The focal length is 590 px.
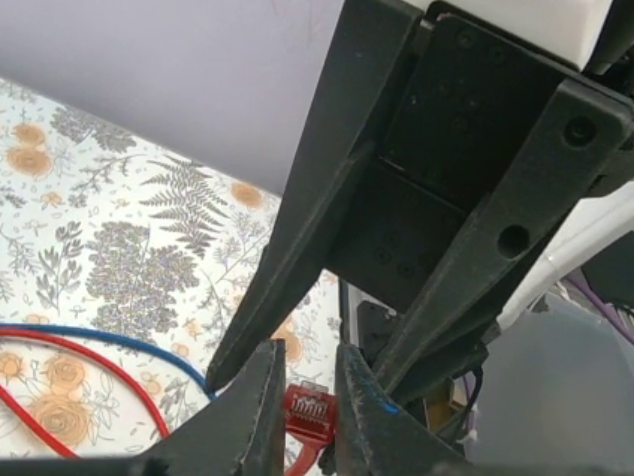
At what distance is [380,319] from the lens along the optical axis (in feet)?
2.128

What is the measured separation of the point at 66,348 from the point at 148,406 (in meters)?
0.079

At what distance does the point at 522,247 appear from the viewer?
161 millimetres

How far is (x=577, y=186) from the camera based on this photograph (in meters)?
0.154

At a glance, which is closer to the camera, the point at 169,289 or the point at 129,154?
the point at 169,289

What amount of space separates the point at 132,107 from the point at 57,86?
86mm

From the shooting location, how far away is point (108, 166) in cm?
62.3

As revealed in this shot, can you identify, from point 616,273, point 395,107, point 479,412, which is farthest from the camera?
point 616,273

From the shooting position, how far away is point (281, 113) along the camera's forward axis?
711 millimetres

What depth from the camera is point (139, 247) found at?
56.2 centimetres

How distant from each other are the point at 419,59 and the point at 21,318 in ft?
1.293

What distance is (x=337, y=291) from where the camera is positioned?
663 millimetres

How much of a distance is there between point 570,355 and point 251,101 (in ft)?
1.823

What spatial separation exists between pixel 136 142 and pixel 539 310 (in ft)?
1.971

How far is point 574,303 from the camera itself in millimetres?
938

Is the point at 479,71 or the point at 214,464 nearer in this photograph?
the point at 214,464

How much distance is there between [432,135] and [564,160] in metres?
0.042

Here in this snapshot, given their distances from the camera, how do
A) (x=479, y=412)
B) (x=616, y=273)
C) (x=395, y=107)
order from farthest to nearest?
(x=616, y=273) > (x=479, y=412) > (x=395, y=107)

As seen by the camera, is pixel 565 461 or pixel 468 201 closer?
pixel 468 201

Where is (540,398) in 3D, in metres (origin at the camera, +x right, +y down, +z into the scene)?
(0.276, 0.198, 0.708)

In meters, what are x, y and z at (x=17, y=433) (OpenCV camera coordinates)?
(-0.203, 0.132, 0.386)

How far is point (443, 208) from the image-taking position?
0.190 m

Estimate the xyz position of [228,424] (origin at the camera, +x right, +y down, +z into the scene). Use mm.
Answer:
(-14, 29, 88)
